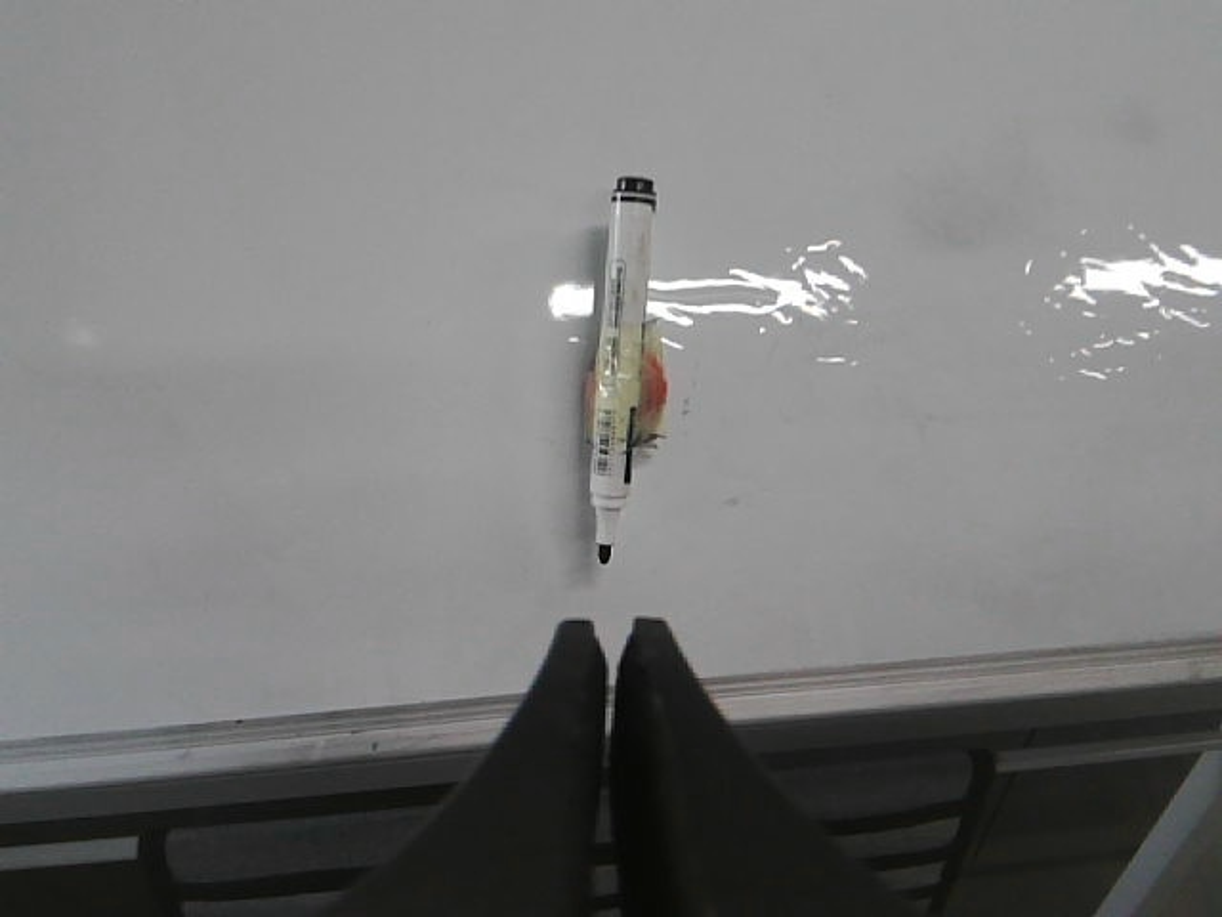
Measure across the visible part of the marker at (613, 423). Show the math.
Actual size ≈ 13.6 cm
Endpoints: (603, 562), (633, 178)
Size in the image = √((633 - 603)² + (562 - 178)²) = 385 px
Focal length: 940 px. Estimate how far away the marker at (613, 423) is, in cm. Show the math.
Distance from the camera = focal length × actual size / size in the image = 940 × 13.6 / 385 = 33.2 cm
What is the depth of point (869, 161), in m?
0.355
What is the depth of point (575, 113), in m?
0.341
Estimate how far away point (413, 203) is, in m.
0.336
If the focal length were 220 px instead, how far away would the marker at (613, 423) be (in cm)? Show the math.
Distance from the camera = focal length × actual size / size in the image = 220 × 13.6 / 385 = 7.8 cm
